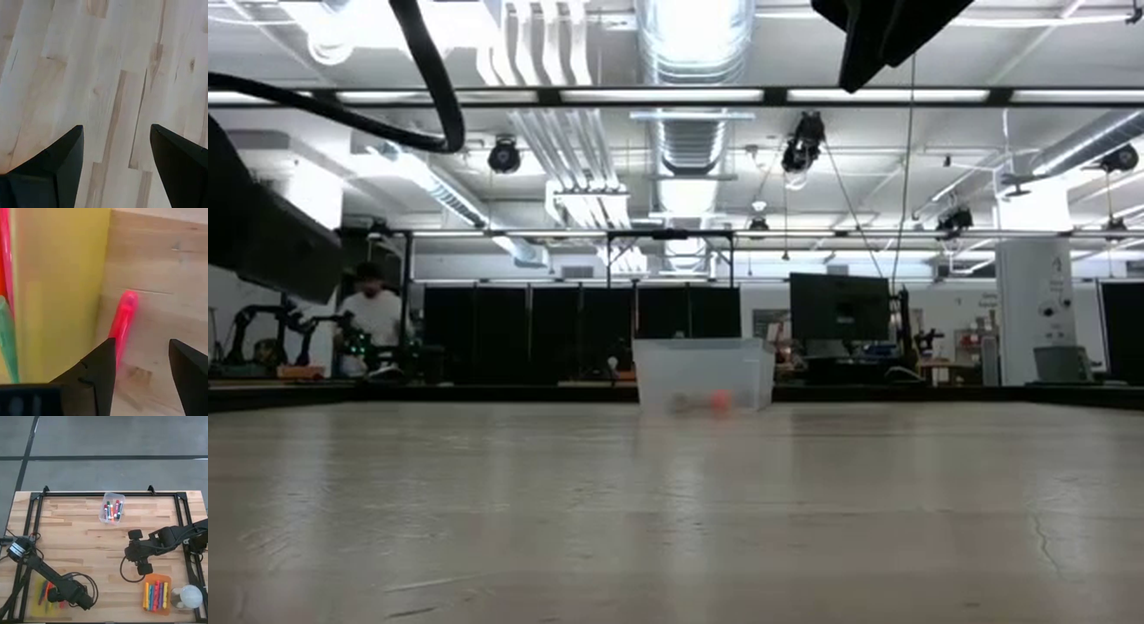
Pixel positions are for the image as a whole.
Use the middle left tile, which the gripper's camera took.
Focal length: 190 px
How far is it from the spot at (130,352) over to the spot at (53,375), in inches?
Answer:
1.9 in
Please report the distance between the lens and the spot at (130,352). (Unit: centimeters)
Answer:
12.2 cm
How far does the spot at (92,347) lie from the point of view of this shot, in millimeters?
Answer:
130 mm
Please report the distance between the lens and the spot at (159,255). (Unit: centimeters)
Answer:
9.3 cm
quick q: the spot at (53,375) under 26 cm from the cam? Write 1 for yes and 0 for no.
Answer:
1
